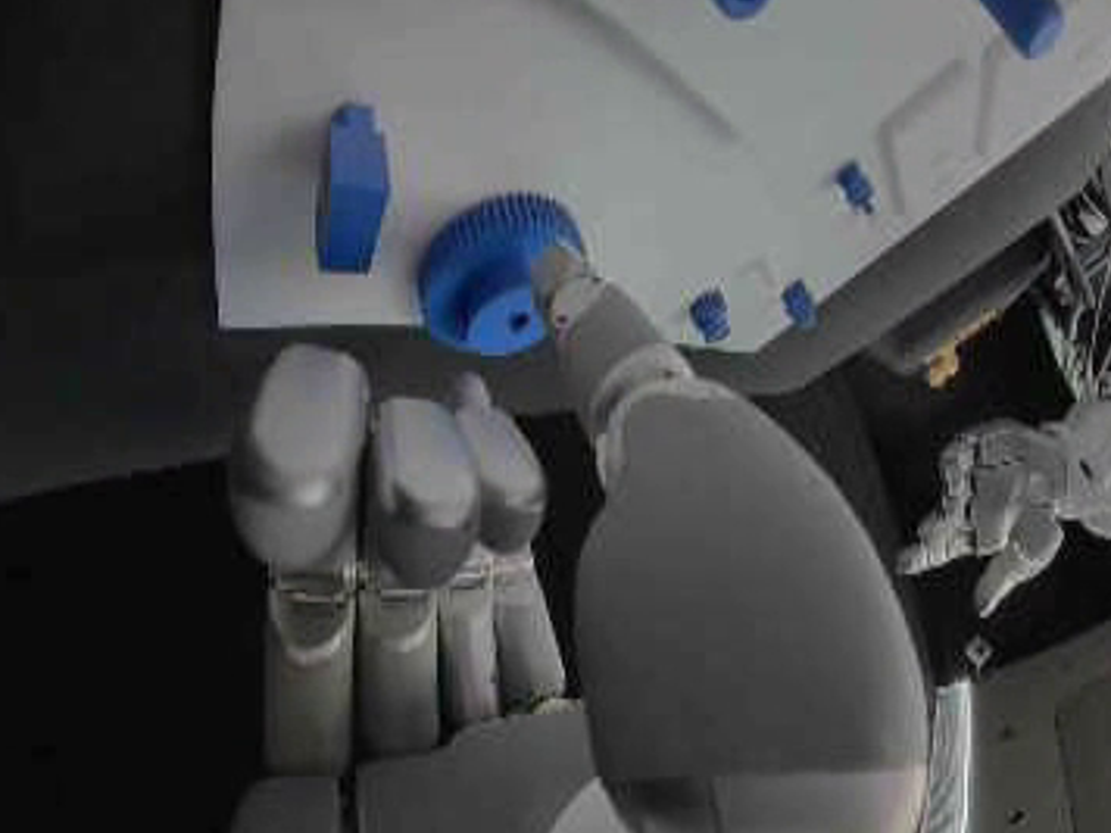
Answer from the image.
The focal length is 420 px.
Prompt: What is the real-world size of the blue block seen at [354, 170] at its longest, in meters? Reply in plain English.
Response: Based on the photo, the length of the blue block seen at [354, 170] is estimated at 0.030 m.

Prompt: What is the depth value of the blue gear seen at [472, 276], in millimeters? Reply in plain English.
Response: The depth of the blue gear seen at [472, 276] is 125 mm.

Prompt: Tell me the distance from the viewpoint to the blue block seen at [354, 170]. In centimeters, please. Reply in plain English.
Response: In camera coordinates, the blue block seen at [354, 170] has a depth of 6.8 cm.

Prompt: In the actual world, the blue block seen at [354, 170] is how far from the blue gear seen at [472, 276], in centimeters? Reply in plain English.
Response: The direct distance between the blue block seen at [354, 170] and the blue gear seen at [472, 276] works out to 5.8 cm.

